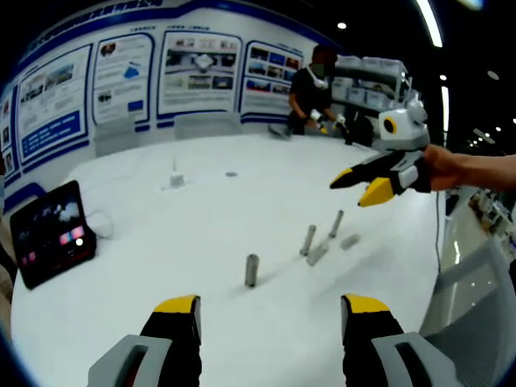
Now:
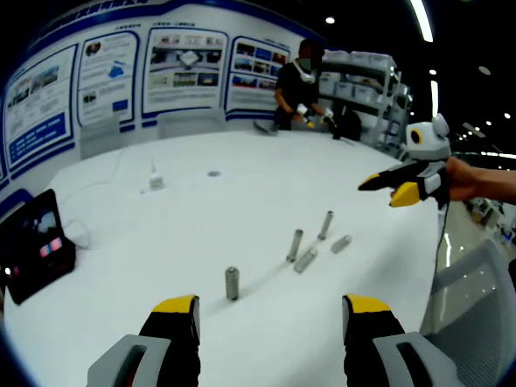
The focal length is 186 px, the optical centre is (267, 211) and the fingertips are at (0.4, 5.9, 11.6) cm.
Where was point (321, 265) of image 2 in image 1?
[331, 260]
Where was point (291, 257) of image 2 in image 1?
[304, 251]
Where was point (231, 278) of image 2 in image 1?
[251, 265]
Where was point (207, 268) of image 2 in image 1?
[226, 258]
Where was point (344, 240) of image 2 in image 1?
[353, 238]
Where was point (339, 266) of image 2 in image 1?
[348, 263]
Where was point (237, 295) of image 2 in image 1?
[254, 282]
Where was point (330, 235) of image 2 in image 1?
[340, 233]
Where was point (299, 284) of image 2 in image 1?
[311, 276]
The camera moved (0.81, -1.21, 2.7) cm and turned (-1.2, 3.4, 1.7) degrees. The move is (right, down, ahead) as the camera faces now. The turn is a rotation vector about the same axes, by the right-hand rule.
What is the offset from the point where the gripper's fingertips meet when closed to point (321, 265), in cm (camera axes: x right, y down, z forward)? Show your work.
In image 1: (331, 260)
Lens distortion: small
With the camera's turn undone = (331, 260) rotated by (1.2, -3.4, -1.7) degrees = (320, 253)
Parallax in y = 253 - 265 = -12 px
Pixels from centre = 253 - 211 = 42 px
Depth = (focal length * move down - pixels from centre * move ahead) / parallax = (186 * (-1.21) - 42 * 2.7) / (-12) = (-225.06 - 113.4) / (-12) = -338.46 / (-12) = 28.2 cm
Right of the camera: about 8.6 cm
Down from the camera: about 8.8 cm
From the fingertips = (right, down, depth) - fingertips = (8.6, 8.8, 28.2) - (0.4, 5.9, 11.6) = (8.2, 2.9, 16.6) cm
Would closing now pinch that exact spot? no
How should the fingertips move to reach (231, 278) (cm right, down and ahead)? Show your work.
In image 1: (251, 265)
Lens distortion: too large to triangulate
Depth by eye: about 18.3 cm
Right of the camera: about -3.8 cm
Down from the camera: about 7.1 cm
From the fingertips = (right, down, depth) - fingertips = (-3.8, 7.1, 18.3) - (0.4, 5.9, 11.6) = (-4.2, 1.2, 6.7) cm
Would closing now pinch that exact spot? no
